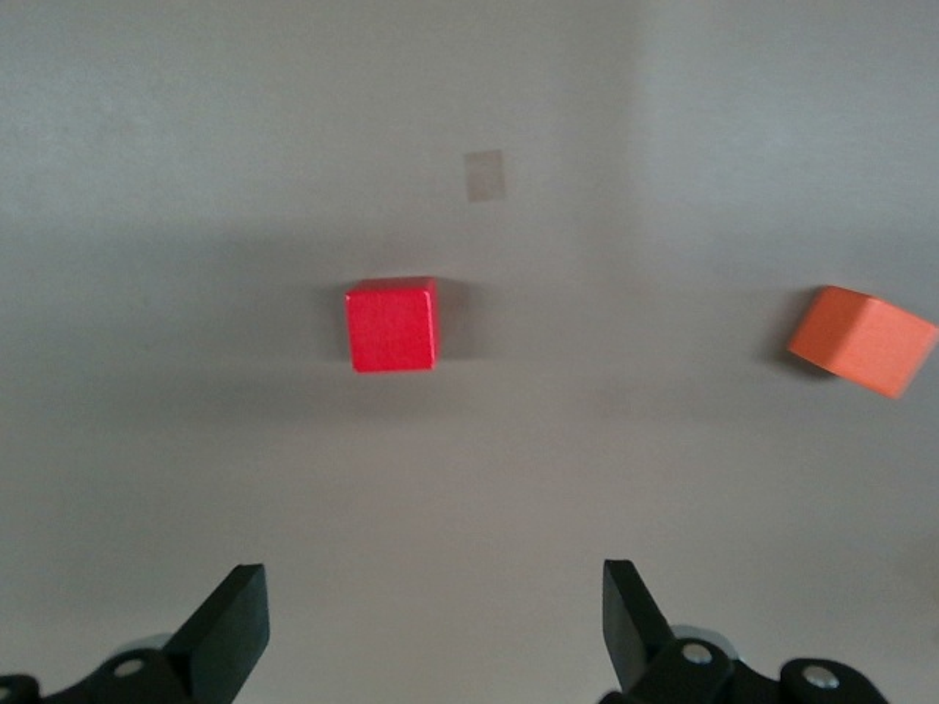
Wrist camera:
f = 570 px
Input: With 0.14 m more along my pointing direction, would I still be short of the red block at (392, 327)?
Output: Yes
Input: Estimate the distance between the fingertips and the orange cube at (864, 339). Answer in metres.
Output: 0.306 m
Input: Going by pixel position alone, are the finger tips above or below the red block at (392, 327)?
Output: Below
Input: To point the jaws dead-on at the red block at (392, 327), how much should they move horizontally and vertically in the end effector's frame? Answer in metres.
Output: Left: 0.037 m, then up: 0.065 m
